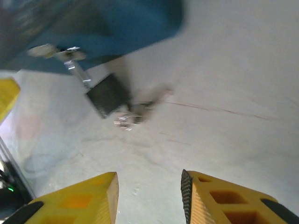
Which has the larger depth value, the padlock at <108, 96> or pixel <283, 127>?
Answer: The padlock at <108, 96>
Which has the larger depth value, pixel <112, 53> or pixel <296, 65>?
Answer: Pixel <112, 53>
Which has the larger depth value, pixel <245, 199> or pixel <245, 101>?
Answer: Pixel <245, 101>
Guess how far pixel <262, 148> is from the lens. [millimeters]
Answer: 104 mm
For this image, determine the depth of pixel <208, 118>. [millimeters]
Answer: 123 mm
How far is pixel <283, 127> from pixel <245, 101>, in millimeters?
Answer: 24 mm
